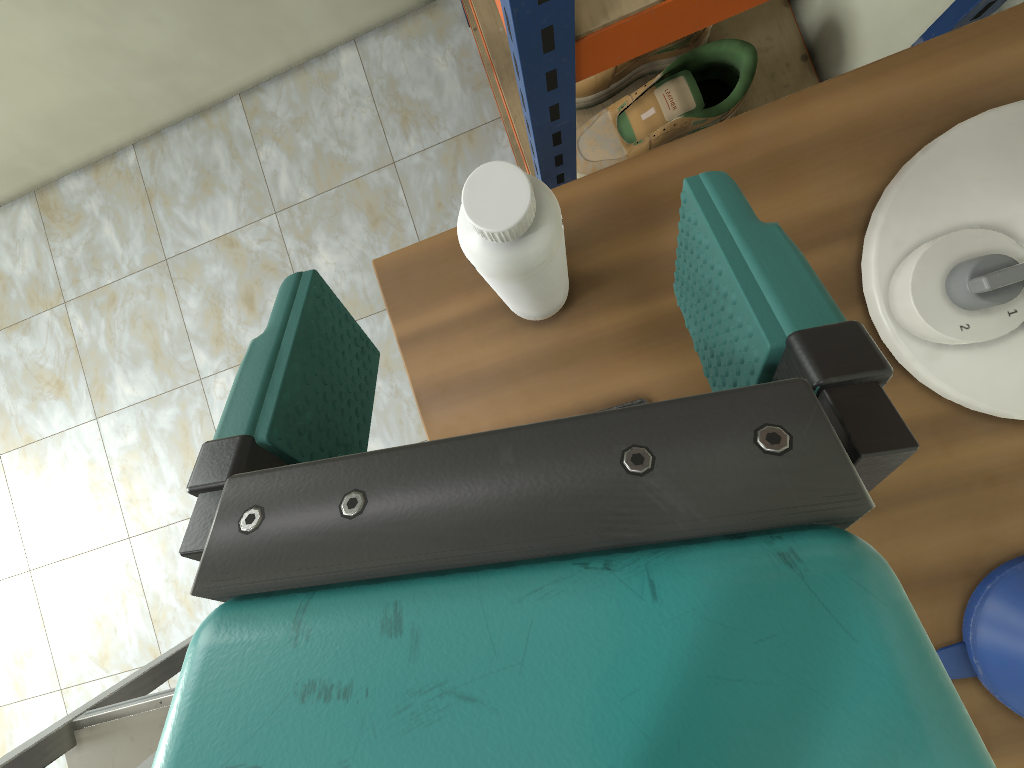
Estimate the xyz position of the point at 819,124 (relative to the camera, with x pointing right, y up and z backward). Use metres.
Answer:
(0.220, 0.186, -0.322)

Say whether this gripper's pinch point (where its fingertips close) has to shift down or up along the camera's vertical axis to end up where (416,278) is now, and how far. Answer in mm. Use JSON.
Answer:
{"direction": "up", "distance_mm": 56}

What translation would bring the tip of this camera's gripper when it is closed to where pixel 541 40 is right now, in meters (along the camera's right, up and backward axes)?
(0.020, 0.186, -0.154)

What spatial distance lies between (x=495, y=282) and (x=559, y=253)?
0.115 feet

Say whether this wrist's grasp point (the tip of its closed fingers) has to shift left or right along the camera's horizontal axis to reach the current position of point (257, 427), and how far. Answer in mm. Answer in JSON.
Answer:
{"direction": "left", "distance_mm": 51}

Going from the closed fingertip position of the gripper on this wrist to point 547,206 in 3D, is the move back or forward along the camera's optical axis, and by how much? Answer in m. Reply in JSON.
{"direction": "forward", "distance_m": 0.069}

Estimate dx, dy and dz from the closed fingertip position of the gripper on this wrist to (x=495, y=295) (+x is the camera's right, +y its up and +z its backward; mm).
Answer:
(-11, 40, -227)

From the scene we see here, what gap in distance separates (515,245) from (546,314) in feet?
0.436

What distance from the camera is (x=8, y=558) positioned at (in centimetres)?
150.2

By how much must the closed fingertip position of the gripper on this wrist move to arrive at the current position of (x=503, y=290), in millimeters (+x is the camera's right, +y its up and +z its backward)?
(-3, 21, -116)

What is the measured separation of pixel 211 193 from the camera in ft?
4.601

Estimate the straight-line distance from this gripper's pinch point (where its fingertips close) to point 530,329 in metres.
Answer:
0.224

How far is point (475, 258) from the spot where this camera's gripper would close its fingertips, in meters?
0.085

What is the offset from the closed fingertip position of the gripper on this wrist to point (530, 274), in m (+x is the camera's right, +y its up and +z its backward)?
(0.011, 0.023, -0.086)

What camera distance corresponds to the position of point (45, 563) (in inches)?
58.29

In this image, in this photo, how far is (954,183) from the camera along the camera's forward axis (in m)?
0.289

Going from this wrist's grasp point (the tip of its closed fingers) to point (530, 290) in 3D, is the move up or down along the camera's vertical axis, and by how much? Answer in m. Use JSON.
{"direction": "up", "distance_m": 0.021}

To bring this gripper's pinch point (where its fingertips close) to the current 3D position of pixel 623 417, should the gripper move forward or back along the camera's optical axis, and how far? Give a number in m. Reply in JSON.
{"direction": "back", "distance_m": 0.061}

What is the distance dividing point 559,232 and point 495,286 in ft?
0.162

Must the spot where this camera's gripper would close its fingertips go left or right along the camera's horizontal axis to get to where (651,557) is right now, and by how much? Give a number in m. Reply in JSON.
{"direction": "right", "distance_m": 0.019}
